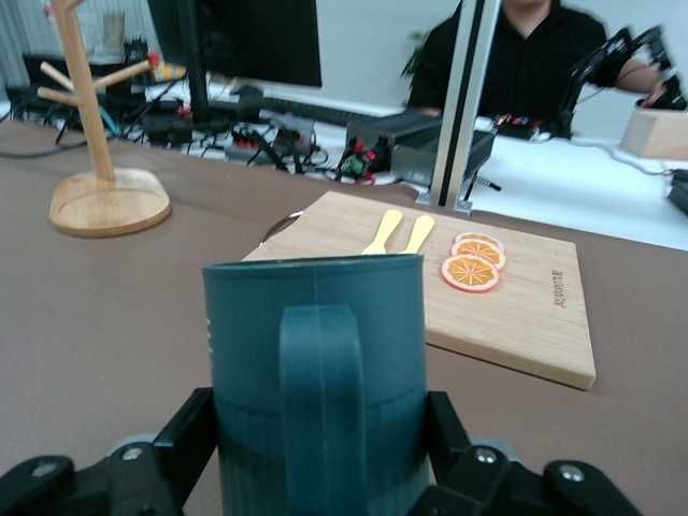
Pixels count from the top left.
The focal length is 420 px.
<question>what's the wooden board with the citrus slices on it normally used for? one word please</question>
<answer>cutting</answer>
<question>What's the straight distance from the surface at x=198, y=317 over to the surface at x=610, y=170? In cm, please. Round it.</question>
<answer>88</answer>
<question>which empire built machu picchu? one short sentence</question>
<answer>the inca empire built machu picchu.</answer>
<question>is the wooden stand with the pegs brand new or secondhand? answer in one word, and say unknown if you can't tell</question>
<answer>unknown</answer>
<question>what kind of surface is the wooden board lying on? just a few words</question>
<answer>a brown tabletop</answer>
